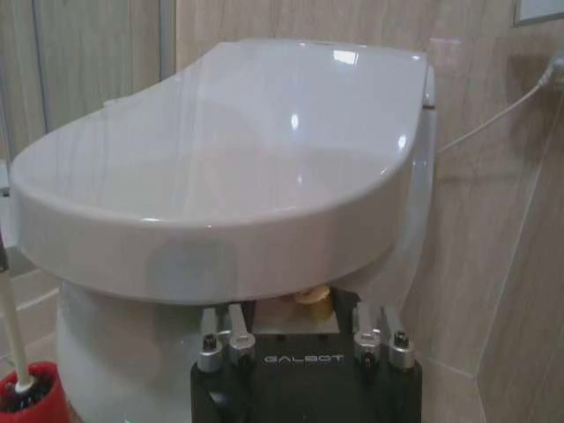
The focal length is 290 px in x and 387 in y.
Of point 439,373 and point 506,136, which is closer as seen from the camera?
point 506,136

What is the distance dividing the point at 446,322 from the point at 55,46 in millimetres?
1091

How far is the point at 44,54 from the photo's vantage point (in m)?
0.663

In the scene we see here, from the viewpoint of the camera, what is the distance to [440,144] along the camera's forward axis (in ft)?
2.265

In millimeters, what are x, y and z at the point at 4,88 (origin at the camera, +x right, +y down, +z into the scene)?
(-600, -205, 608)

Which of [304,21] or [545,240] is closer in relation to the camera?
[545,240]

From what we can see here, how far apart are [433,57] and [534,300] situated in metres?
0.459

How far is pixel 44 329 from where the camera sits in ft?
2.227

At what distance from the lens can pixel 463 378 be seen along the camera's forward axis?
2.303ft

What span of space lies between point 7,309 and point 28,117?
39.4cm

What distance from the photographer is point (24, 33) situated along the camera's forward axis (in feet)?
2.025

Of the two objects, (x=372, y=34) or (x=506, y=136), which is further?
(x=372, y=34)

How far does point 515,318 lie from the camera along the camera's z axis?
643 mm

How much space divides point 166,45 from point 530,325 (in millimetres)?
1130

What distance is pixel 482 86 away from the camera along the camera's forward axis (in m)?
0.643

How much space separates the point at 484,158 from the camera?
64.8 cm

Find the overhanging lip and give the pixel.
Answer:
(220, 255)

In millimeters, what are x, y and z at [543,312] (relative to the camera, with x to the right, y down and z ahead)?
(514, 144, 558)
